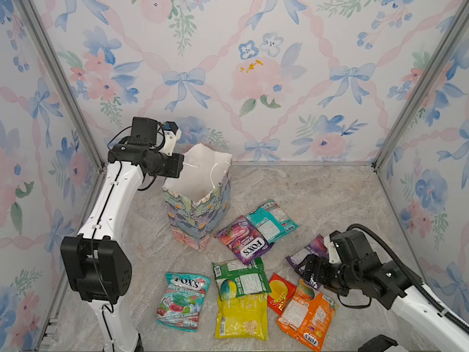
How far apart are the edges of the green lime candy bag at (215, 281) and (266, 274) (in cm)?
16.3
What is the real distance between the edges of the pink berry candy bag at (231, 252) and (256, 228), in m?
0.124
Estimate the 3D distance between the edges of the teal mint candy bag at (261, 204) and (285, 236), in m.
0.152
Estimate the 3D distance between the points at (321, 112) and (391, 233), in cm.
50.0
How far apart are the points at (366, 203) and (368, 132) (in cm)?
28.6
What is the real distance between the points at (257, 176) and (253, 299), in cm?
51.5
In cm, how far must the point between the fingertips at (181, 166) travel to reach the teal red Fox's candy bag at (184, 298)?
38.6
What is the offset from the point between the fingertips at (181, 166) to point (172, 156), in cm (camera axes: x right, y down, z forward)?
-1.0, -1.8, -10.3
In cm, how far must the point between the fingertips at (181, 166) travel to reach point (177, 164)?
11.0
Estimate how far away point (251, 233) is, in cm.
99.4
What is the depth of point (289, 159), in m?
1.262
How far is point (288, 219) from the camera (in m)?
1.032
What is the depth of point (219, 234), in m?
0.985
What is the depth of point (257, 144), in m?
1.202
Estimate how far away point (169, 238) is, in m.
1.000
